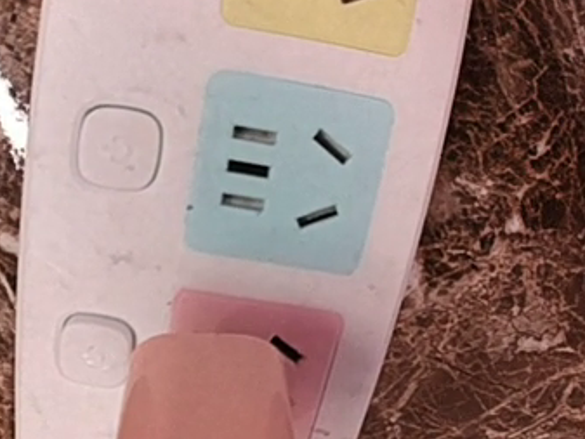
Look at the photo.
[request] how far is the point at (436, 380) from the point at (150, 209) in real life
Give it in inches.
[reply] About 3.8 inches
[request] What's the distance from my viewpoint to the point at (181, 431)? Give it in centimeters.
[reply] About 7.6 centimeters
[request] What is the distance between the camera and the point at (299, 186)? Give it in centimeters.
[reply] About 10.9 centimeters
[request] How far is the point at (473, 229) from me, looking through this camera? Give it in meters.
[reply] About 0.147 meters
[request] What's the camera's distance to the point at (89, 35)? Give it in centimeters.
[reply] About 9.7 centimeters
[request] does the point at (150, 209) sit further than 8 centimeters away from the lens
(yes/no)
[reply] Yes
